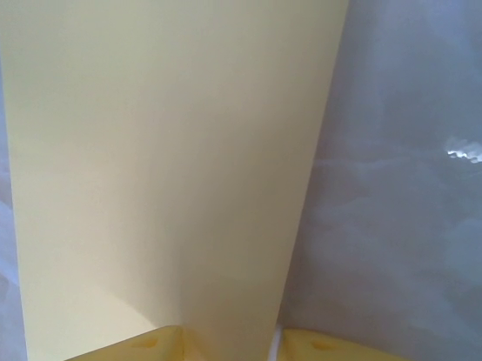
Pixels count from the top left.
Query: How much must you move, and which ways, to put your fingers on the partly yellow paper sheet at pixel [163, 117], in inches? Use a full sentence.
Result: In gripper coordinates, the offset from the fingertips to the partly yellow paper sheet at pixel [163, 117] is 0.7 in left, 2.2 in up and 0.6 in forward.
